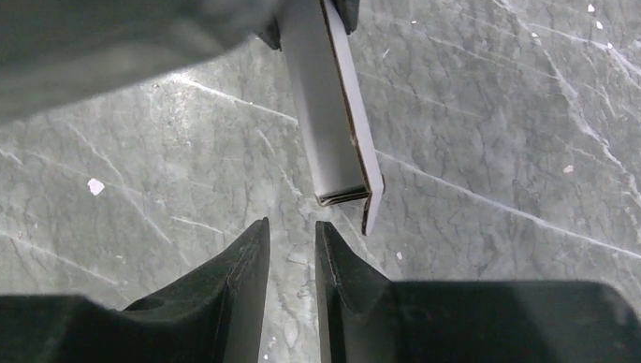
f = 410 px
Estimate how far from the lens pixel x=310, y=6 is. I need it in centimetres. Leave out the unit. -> 14.5
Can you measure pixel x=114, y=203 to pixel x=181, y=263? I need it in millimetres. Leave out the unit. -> 53
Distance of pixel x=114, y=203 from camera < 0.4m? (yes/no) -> yes
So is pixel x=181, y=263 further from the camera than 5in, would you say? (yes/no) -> yes
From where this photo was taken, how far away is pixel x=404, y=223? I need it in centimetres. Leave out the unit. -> 23.4
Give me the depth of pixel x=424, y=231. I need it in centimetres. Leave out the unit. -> 23.4
